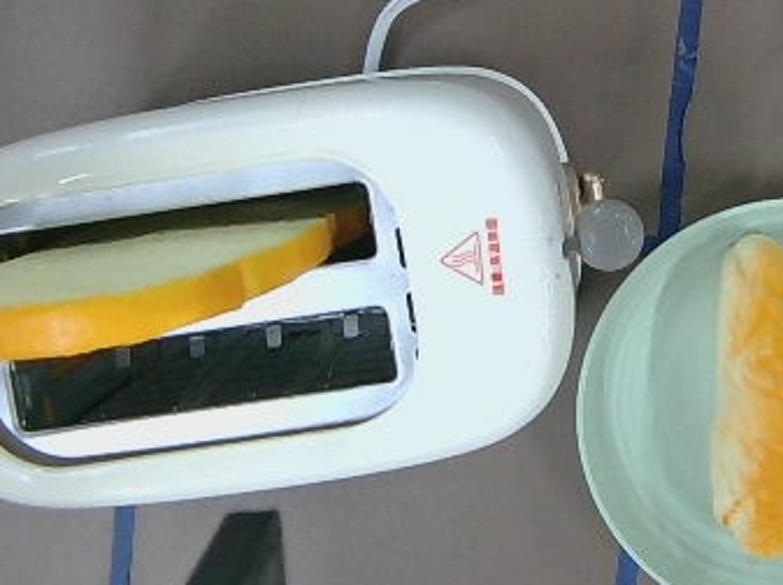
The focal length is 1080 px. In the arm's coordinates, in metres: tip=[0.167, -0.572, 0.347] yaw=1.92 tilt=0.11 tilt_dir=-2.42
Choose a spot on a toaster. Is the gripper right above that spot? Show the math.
Toaster: pixel (419, 347)
Where the gripper would land: (585, 255)
Offset right in the picture ~ -0.056 m
Offset up in the picture ~ -0.010 m
Picture right, in the arm's axes = (cos(yaw), sin(yaw)) = (cos(1.92), sin(1.92)) = (-0.342, 0.940)
Picture up, in the arm's axes = (-sin(yaw), cos(yaw)) = (-0.940, -0.342)
Move = offset right * picture right + offset up * picture up = -0.056 * (-0.342, 0.940) + (-0.010) * (-0.940, -0.342) = (0.029, -0.049) m
Goal = tip + move = (0.167, -0.572) + (0.029, -0.049) = (0.196, -0.621) m
Distance to move = sqrt(0.029**2 + (-0.049)**2) = 0.057 m
Lined up (within 0.02 m)? 0.057 >= 0.02, so no
